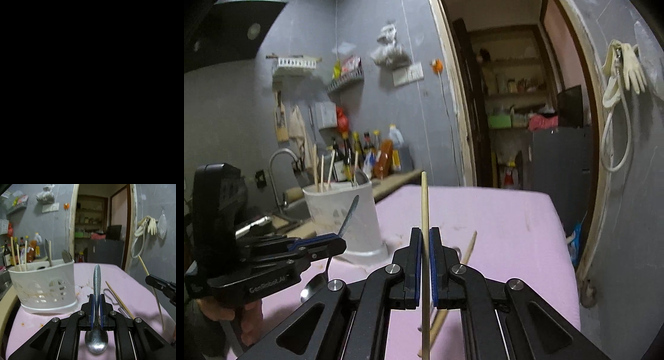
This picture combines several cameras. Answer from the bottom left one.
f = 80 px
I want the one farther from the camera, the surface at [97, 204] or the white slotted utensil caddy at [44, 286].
the surface at [97, 204]
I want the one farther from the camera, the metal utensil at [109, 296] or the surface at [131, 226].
the surface at [131, 226]
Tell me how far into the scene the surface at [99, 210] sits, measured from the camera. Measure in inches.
about 67.2 inches
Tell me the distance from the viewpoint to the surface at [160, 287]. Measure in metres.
about 0.099 metres
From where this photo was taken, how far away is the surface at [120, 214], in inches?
about 48.9 inches
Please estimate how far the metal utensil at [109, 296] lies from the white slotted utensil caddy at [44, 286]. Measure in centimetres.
about 20.4 centimetres
